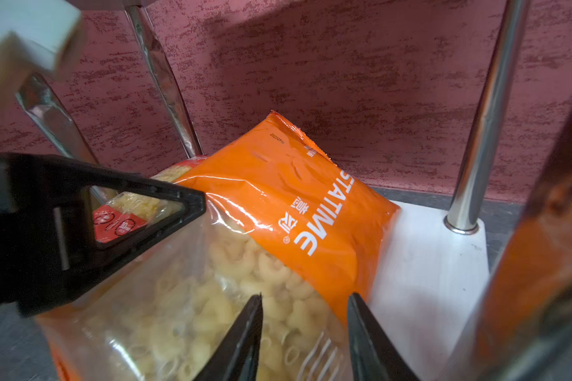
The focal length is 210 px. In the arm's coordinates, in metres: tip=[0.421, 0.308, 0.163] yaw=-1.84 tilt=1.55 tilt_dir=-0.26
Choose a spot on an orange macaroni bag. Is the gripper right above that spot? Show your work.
Orange macaroni bag: pixel (280, 197)
Spot straight below the gripper: (315, 363)
Error right in the image: about -0.012 m
Error up in the image: about 0.078 m
Image right, in the arm's axes = (cos(yaw), sin(yaw)) = (cos(-1.84), sin(-1.84)) = (-0.266, -0.964)
Image up, in the arm's axes = (-sin(yaw), cos(yaw)) = (0.964, -0.266)
Move = error right * image right + error up * image up = -0.012 * (-0.266, -0.964) + 0.078 * (0.964, -0.266) = (0.078, -0.009) m
Target = tip + move = (0.421, 0.308) + (0.078, -0.009) = (0.499, 0.299) m
Length of the move = sqrt(0.078^2 + (-0.009)^2) = 0.079 m
Lined up (within 0.02 m)? 0.079 >= 0.02, so no
